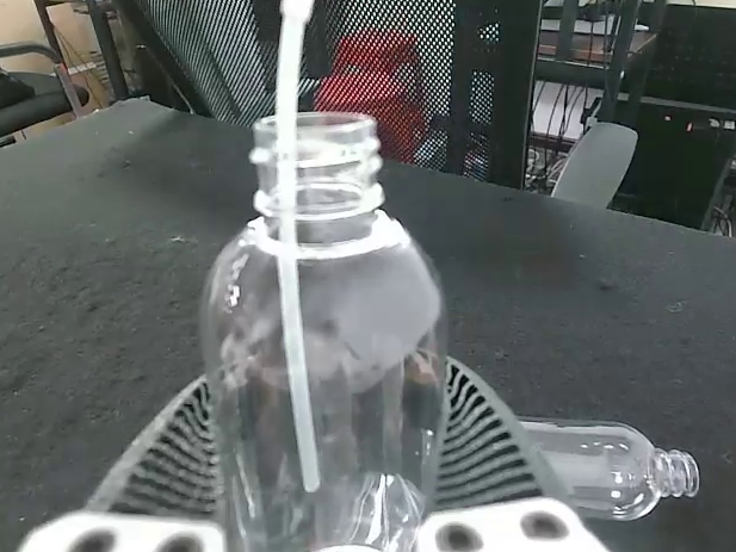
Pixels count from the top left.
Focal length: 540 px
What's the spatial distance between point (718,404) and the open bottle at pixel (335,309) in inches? 11.2 inches
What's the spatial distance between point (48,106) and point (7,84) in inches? 5.2 inches
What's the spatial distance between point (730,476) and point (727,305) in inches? 5.6 inches
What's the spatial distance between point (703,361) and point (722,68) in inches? 62.4 inches
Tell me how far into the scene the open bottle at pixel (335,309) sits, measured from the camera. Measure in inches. 4.7 inches
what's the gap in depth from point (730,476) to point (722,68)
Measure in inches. 49.9 inches
